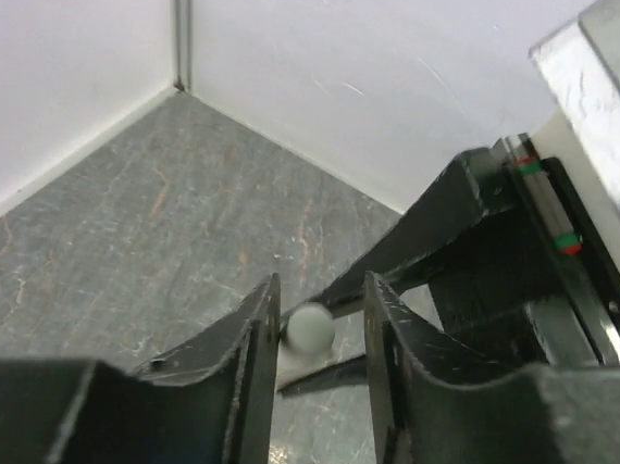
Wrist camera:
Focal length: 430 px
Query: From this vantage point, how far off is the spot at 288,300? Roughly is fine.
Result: 69 cm
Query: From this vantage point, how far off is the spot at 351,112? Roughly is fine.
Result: 81 cm
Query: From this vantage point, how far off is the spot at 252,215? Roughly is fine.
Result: 77 cm
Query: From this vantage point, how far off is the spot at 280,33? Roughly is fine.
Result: 77 cm
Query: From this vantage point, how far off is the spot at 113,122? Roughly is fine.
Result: 81 cm
